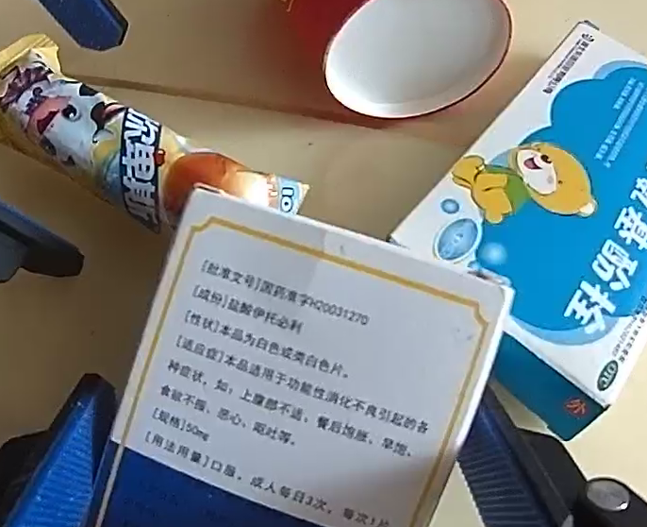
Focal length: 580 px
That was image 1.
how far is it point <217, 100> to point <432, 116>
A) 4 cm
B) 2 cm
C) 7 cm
C) 7 cm
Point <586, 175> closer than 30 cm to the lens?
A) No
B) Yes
B) Yes
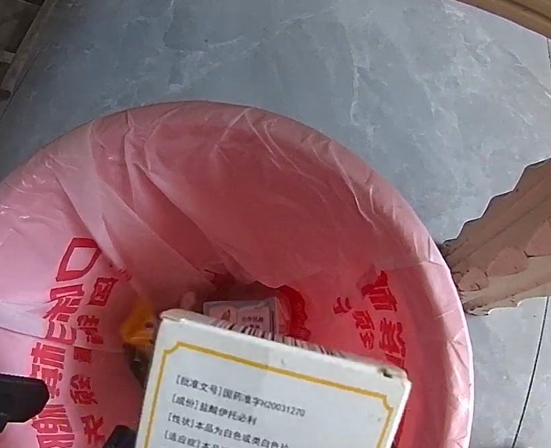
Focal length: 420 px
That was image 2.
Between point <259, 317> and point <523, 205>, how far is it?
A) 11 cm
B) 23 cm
B) 23 cm
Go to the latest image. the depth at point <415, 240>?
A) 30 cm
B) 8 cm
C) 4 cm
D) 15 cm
D) 15 cm
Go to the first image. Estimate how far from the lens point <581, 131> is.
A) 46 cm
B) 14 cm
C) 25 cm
B) 14 cm
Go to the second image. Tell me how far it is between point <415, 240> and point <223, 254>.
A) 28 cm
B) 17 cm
B) 17 cm
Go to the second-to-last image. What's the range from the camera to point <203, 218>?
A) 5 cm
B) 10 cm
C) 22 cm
B) 10 cm
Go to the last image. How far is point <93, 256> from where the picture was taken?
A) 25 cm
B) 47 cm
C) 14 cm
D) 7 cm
A) 25 cm
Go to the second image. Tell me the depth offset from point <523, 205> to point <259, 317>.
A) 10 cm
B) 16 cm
A) 10 cm
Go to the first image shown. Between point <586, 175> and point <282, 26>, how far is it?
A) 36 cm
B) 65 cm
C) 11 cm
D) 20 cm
C) 11 cm
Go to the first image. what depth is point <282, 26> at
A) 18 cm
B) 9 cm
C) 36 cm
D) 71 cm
A) 18 cm
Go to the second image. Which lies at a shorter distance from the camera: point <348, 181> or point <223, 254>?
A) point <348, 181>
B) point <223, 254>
A) point <348, 181>
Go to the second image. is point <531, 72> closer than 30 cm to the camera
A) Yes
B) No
B) No
